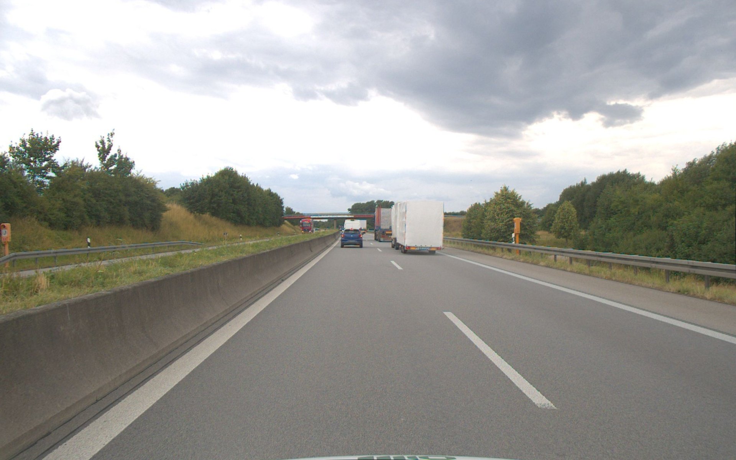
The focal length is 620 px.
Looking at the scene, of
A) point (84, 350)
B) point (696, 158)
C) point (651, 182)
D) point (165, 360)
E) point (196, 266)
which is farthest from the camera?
point (651, 182)

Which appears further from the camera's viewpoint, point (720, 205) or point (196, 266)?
point (720, 205)

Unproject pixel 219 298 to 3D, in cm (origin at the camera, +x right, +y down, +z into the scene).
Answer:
(-269, 120, 1079)

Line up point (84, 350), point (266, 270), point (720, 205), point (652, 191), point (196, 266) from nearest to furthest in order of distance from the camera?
point (84, 350)
point (196, 266)
point (266, 270)
point (720, 205)
point (652, 191)

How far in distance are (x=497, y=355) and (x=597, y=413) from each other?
7.72ft

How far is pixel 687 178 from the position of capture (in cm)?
6357

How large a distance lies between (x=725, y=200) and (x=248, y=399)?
5544cm

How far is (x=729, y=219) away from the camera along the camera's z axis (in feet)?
148

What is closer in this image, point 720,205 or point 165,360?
point 165,360

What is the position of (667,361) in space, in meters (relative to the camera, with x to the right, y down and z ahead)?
(3.49, 1.53, 7.35)

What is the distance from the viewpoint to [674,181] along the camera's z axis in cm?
5771

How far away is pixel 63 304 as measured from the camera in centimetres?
544

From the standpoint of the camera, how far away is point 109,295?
6239 millimetres

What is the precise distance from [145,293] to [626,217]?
207 ft

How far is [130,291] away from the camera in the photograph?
6.84 meters

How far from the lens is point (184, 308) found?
8.80 meters

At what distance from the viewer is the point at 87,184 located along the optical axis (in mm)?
50897

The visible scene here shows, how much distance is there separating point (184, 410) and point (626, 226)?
63.9 meters

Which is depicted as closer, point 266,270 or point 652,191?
point 266,270

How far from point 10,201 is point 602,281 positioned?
3614cm

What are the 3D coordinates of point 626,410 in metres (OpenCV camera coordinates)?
(2.16, 1.51, 5.31)

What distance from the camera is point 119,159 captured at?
2342 inches

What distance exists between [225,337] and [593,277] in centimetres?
1471
